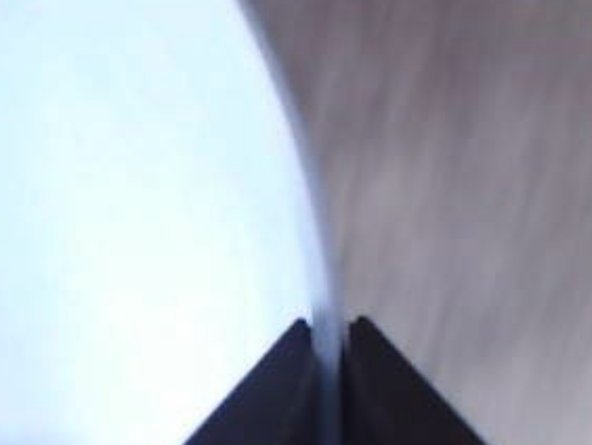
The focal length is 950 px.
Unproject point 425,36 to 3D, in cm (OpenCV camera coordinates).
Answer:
(2.7, -3.9, 19.7)

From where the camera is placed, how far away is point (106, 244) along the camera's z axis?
155 millimetres

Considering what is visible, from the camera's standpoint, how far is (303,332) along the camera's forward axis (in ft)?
0.395

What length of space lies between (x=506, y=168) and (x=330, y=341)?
0.304 ft

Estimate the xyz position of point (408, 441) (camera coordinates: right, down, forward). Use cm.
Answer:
(1.0, 2.0, 9.1)

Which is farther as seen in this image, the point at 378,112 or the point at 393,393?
the point at 378,112

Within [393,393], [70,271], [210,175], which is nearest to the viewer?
[393,393]

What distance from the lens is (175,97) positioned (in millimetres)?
140

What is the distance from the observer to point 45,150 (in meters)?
0.159

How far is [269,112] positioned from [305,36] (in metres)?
0.112

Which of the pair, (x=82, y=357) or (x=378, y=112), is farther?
(x=378, y=112)

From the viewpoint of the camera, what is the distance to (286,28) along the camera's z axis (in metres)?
0.215

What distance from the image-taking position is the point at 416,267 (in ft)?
0.679

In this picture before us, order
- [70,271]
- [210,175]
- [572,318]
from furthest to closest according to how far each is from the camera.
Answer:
[572,318] > [70,271] > [210,175]

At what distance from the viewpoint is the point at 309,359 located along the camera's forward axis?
11.1cm

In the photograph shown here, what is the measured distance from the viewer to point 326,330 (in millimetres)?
111

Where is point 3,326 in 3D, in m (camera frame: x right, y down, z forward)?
(-0.051, 0.018, 0.173)

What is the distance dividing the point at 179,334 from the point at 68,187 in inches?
1.24

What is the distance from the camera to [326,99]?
0.212 metres

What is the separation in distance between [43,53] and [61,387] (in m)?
0.056

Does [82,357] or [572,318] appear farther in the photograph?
[572,318]
